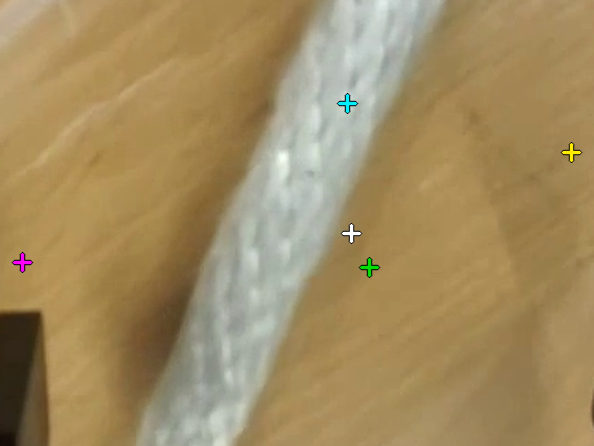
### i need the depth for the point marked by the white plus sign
0.167 m

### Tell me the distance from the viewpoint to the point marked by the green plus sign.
0.168 m

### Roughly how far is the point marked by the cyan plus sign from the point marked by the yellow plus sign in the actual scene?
0.039 m

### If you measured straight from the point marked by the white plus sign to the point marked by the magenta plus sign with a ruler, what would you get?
0.054 m

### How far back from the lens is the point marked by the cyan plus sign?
0.156 m

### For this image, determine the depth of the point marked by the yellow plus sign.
0.168 m

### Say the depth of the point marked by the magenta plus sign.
0.161 m

